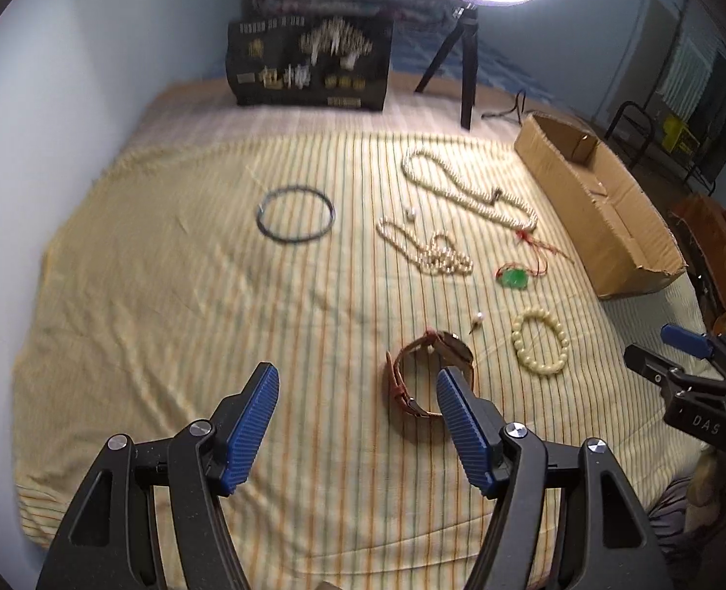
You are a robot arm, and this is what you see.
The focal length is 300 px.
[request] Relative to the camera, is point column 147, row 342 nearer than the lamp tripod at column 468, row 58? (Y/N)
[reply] Y
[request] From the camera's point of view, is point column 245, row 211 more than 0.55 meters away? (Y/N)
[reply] N
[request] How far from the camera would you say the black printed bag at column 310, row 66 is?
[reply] 0.320 meters
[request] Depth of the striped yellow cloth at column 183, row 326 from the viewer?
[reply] 0.200 meters
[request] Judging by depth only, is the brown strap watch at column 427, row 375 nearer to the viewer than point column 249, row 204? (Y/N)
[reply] Y
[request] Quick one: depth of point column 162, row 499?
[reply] 0.137 meters
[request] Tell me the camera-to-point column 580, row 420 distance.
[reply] 0.186 meters
